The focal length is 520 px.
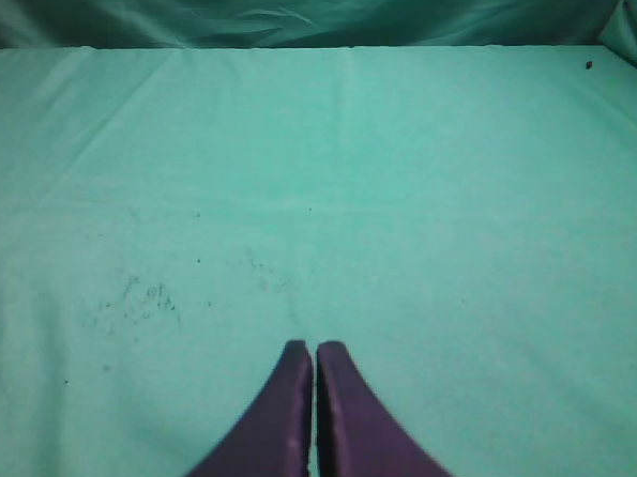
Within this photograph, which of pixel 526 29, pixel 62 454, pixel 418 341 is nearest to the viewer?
pixel 62 454

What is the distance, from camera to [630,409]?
0.860 feet

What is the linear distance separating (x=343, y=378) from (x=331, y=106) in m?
0.47

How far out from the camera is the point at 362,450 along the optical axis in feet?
0.24

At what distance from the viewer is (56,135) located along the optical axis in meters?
0.52

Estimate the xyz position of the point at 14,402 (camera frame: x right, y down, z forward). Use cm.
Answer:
(-15.9, 8.6, 27.8)

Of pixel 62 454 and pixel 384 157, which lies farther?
pixel 384 157

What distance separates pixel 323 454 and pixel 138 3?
753 millimetres

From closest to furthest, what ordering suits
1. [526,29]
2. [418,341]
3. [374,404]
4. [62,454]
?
[374,404] → [62,454] → [418,341] → [526,29]

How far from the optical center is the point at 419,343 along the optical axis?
298 mm

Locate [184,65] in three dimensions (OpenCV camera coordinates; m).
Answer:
(-0.166, -0.215, 0.649)

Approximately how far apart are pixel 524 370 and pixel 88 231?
12.18 inches

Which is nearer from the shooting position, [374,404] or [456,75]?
[374,404]

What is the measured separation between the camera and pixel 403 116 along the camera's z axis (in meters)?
0.51

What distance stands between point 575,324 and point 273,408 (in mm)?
268

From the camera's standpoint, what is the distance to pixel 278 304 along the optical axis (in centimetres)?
32.5

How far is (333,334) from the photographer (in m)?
0.30

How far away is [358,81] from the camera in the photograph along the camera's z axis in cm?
58.2

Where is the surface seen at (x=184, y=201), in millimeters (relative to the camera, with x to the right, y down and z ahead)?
(-107, -29, 417)

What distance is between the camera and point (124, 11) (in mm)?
714

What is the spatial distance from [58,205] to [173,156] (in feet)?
0.35

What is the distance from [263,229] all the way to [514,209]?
186 mm

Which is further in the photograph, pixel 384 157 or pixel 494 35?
pixel 494 35
